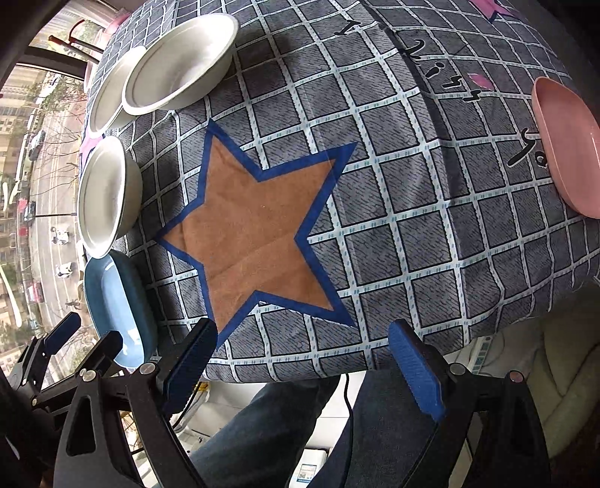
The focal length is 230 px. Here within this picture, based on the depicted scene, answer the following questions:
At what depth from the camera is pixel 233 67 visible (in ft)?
0.69

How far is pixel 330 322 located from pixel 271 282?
7.1 cm

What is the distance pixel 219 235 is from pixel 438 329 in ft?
0.81

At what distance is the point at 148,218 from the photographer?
0.871ft

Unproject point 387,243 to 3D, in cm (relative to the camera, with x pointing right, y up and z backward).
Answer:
(7.6, 1.1, -20.1)

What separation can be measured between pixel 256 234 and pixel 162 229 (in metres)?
0.14

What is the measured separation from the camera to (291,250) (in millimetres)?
222

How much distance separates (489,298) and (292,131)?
0.865 ft

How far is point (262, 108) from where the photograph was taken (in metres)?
0.21

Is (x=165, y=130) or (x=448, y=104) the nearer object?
(x=448, y=104)

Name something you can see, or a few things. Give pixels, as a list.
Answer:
- pink plate [570, 146]

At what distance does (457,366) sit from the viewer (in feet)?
0.21

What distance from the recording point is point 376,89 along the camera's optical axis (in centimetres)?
18.1

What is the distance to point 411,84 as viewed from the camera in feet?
0.55

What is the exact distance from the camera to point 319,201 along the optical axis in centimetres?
21.0

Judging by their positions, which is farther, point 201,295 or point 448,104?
point 201,295

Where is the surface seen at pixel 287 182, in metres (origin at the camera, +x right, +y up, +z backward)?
(-0.015, 0.070, -0.215)
